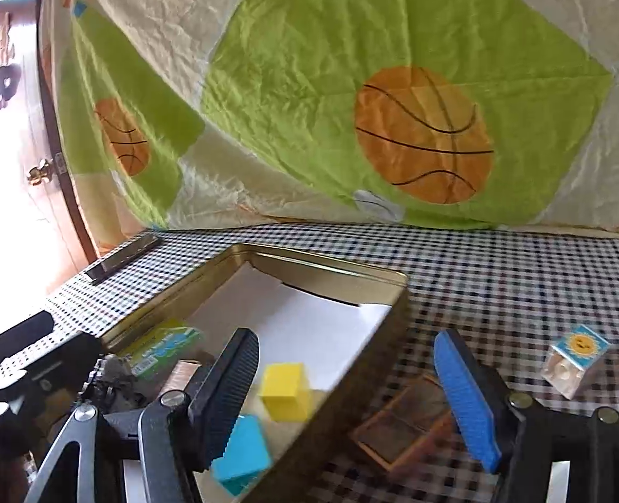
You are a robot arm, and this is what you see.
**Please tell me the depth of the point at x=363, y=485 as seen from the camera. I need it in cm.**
around 14.6 centimeters

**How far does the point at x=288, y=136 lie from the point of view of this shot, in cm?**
around 39.5 centimeters

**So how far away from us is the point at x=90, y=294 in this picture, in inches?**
around 16.7 inches

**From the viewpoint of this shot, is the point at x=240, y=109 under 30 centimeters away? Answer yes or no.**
no

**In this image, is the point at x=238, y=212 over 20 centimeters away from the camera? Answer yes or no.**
yes

